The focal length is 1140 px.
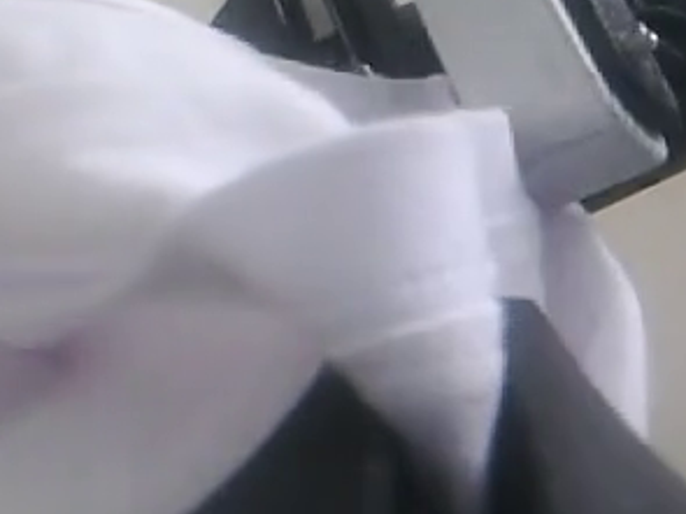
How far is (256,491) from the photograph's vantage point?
0.081 m

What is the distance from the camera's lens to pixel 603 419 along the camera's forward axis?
3.54 inches

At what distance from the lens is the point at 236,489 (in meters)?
0.082

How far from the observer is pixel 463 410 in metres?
0.094

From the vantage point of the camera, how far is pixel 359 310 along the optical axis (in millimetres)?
113

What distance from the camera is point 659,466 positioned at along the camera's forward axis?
0.271ft

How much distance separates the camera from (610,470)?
0.264 ft

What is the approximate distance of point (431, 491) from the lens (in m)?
0.094
